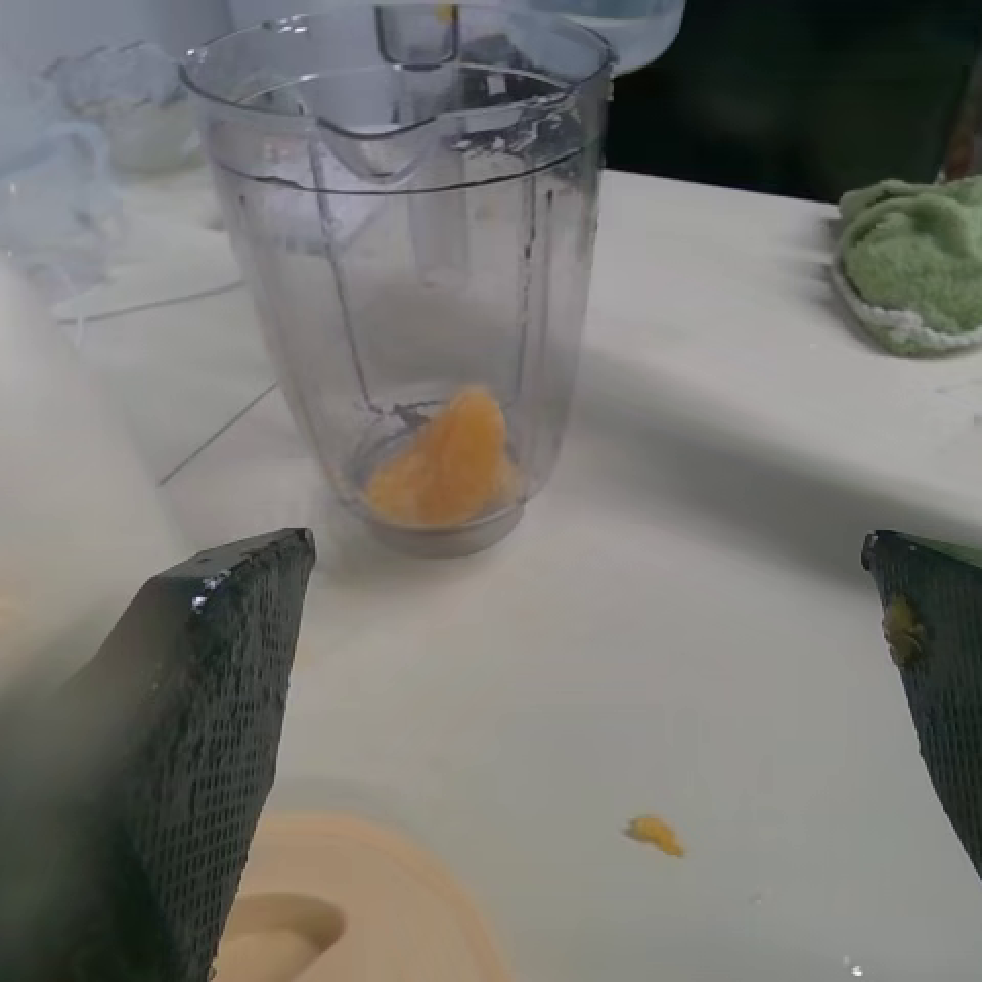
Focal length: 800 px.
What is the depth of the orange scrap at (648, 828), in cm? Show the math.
Actual size ≈ 1.6 cm
Opposite edges: (631, 821), (680, 843)
Apparent size = √((680 - 631)² + (843 - 821)²) = 54 px
Depth = focal length · actual size / apparent size = 800 · 1.6 / 54 = 23.7 cm
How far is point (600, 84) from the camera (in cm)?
22.0
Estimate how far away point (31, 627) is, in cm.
20.4
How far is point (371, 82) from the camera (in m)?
0.286
